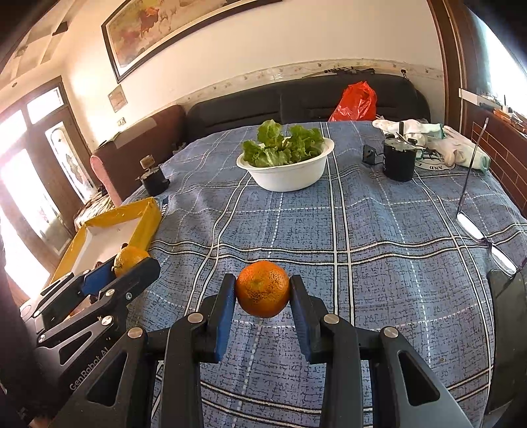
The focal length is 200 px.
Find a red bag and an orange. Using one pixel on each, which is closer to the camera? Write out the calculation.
Red bag: at (357, 104), depth ≈ 73.8 cm
Orange: at (262, 284), depth ≈ 10.5 cm
Comparison: 10.5 < 73.8
Closer to the camera: orange
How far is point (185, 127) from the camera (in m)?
1.57
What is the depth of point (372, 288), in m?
0.16
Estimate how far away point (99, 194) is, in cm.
204.3
